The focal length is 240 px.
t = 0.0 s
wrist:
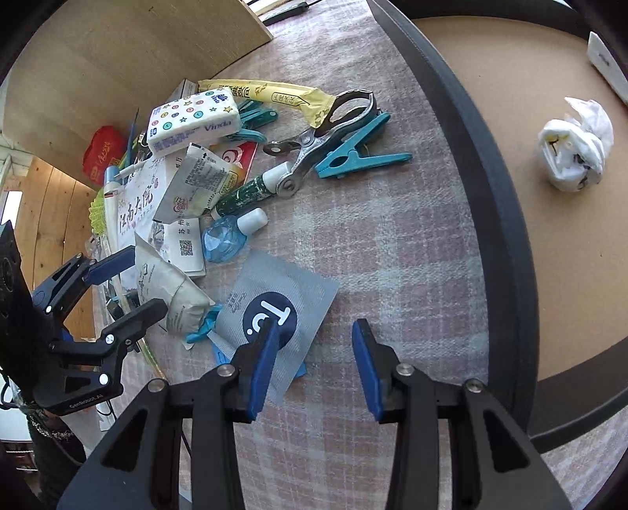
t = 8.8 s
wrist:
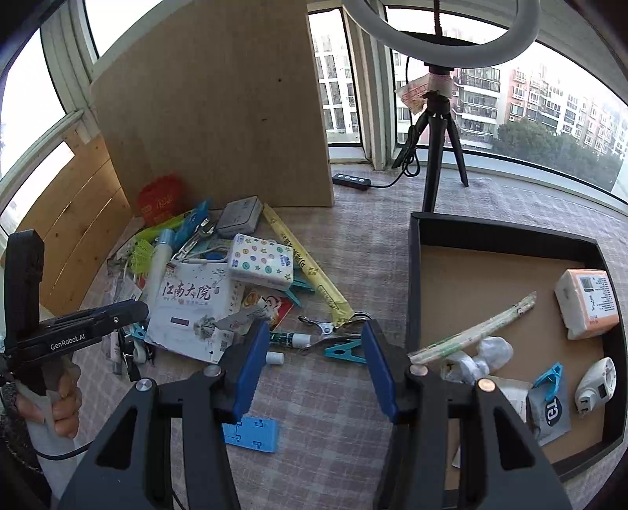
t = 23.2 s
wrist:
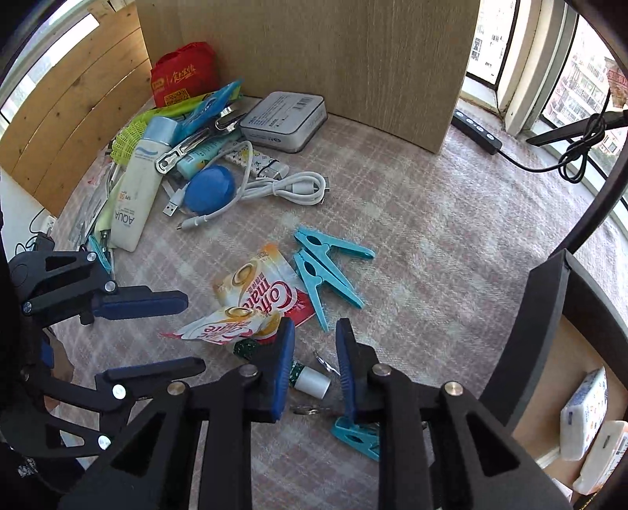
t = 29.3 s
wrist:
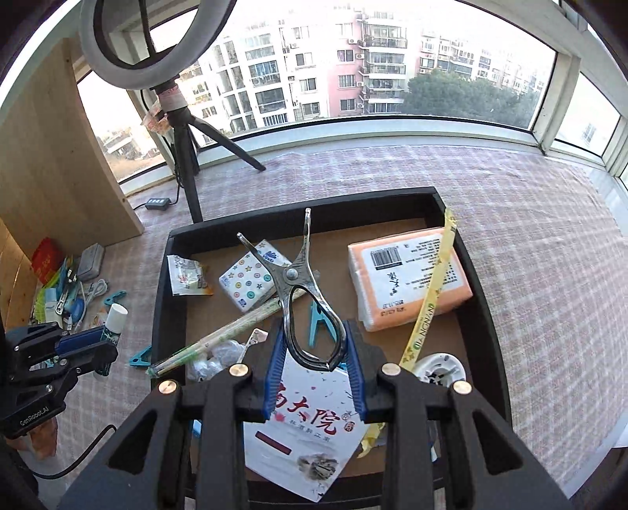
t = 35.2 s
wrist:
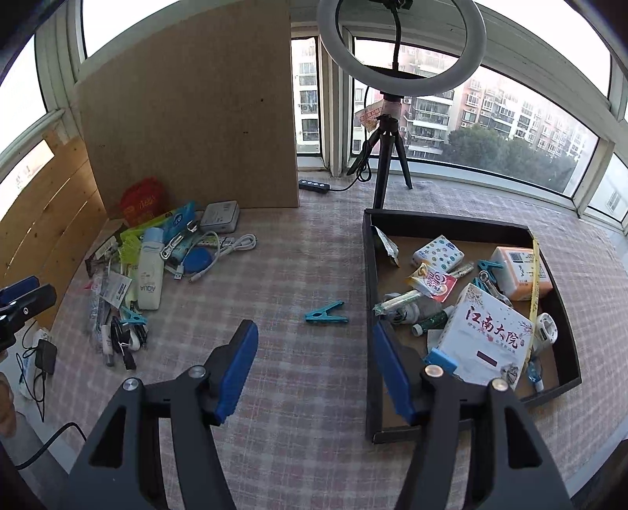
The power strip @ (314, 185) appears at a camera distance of 0.471m.
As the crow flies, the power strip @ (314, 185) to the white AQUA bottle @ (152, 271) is 0.345m.
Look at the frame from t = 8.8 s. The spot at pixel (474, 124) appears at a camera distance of 0.334m.
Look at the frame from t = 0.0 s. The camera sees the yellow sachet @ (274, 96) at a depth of 0.135m.
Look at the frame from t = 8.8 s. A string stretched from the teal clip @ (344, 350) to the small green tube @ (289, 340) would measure 0.058m.
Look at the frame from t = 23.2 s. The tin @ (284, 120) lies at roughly 0.189m from the camera.
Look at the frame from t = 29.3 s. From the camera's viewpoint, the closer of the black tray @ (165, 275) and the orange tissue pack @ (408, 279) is the orange tissue pack.
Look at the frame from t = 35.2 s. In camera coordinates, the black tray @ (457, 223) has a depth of 0.356m.
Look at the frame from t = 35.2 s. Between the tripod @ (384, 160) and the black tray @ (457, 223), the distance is 0.164m.
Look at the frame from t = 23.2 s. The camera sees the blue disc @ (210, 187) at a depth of 0.188m.
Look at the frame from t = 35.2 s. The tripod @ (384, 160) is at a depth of 0.361m.
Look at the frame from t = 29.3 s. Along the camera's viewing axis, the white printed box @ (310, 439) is 0.148m out.
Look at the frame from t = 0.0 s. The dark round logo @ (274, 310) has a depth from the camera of 0.138m.
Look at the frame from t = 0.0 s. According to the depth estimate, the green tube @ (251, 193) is 0.152m from the camera.
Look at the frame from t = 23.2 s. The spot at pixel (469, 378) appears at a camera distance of 0.123m.
